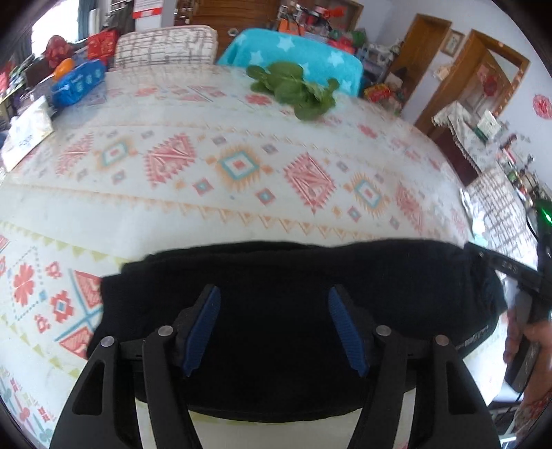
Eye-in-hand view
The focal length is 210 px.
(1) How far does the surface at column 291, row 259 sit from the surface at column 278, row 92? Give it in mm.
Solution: Estimated: 341 millimetres.
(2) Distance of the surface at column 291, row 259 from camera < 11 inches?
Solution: Yep.
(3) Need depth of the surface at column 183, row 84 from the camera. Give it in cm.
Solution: Approximately 34 centimetres.
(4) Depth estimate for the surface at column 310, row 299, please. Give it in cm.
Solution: It's 16 centimetres away.
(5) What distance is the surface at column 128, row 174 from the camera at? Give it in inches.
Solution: It's about 8 inches away.
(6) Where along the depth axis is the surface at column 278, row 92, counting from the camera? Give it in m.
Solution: It's 0.35 metres away.
